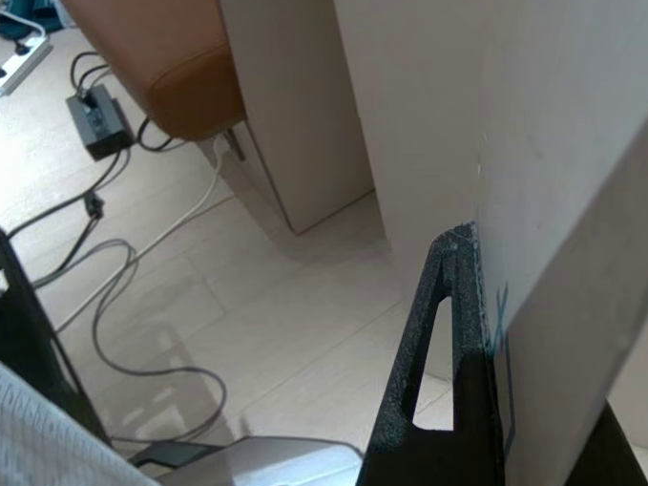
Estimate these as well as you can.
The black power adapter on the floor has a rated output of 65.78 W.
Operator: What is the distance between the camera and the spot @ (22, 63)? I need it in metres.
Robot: The picture puts the spot @ (22, 63) at a depth of 1.90 metres.
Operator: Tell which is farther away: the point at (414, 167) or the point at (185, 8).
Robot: Measured from the camera, the farther of the point at (414, 167) and the point at (185, 8) is the point at (185, 8).
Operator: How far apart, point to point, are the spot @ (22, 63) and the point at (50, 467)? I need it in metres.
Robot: As the crow flies, the spot @ (22, 63) to the point at (50, 467) is 1.80 metres.
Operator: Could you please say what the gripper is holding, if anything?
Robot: The gripper doesn't appear to be holding anything, though its black finger is right beside a pale panel and may be touching it.
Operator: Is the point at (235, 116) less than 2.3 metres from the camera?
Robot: yep
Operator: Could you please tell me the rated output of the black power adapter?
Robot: 65.78 W
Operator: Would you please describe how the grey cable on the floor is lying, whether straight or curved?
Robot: The grey cable is lying loosely in curves across the floor.
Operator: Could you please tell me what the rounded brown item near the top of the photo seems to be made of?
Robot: It seems to be covered in leather or a leather-like material.
